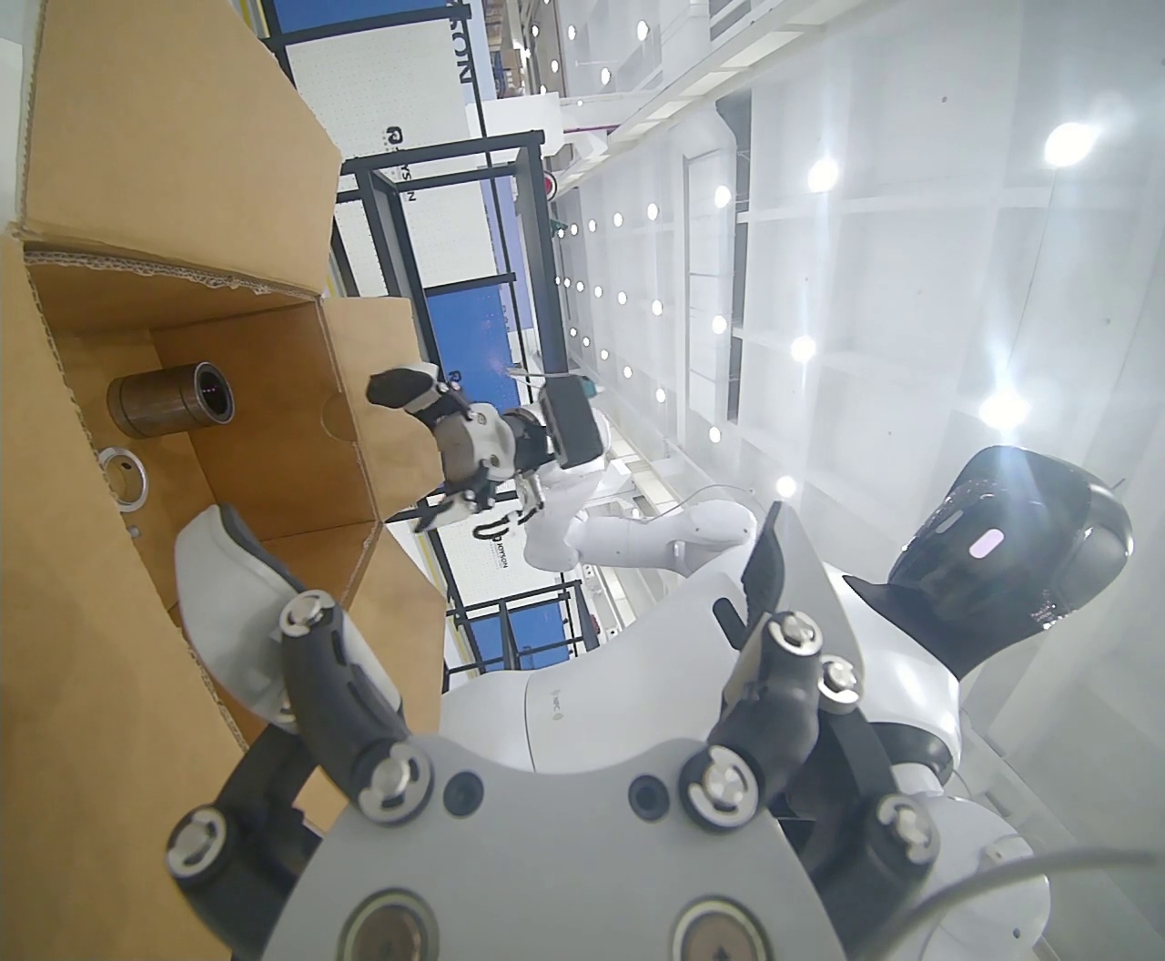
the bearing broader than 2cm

Yes.

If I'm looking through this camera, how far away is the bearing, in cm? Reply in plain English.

Estimated at 32.1cm.

